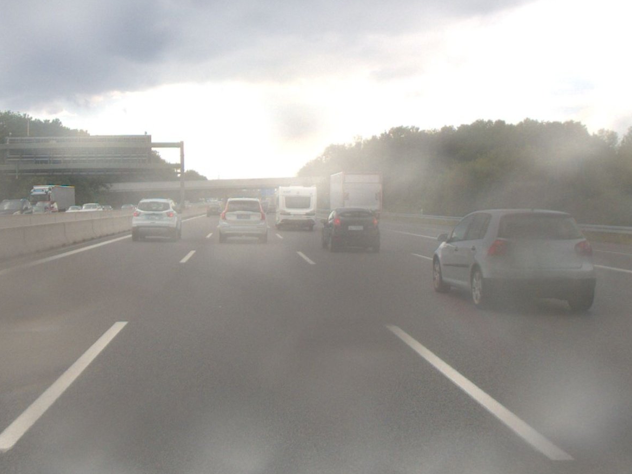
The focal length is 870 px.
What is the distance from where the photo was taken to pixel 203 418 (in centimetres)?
637

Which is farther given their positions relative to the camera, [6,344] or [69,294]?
[69,294]

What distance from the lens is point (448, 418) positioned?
6506 mm

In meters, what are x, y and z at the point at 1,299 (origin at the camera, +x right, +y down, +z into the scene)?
(-5.05, 0.97, 13.76)

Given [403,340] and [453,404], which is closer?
[453,404]

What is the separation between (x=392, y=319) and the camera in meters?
11.9

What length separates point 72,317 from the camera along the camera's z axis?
1183cm

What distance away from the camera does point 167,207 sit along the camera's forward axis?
33377mm

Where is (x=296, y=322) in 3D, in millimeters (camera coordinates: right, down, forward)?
(-258, 1071, 11522)

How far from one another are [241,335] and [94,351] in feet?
6.17

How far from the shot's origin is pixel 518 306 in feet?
40.1

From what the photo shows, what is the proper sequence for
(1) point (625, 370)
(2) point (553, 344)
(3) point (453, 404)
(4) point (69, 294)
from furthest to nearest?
(4) point (69, 294) → (2) point (553, 344) → (1) point (625, 370) → (3) point (453, 404)

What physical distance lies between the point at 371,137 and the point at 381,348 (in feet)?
149

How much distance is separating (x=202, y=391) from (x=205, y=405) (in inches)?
19.8

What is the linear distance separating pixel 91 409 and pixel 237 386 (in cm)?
135

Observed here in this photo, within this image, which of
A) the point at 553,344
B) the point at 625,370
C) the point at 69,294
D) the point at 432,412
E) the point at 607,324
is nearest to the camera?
the point at 432,412

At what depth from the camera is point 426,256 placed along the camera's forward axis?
27.2 meters

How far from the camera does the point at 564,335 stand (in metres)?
11.0

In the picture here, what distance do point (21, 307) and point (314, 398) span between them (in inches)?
275

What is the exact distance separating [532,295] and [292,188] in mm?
39552

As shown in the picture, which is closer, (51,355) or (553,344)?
(51,355)

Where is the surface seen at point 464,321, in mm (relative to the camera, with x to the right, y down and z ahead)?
(2027, 1100, 12177)

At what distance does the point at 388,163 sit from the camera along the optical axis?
54.6 meters
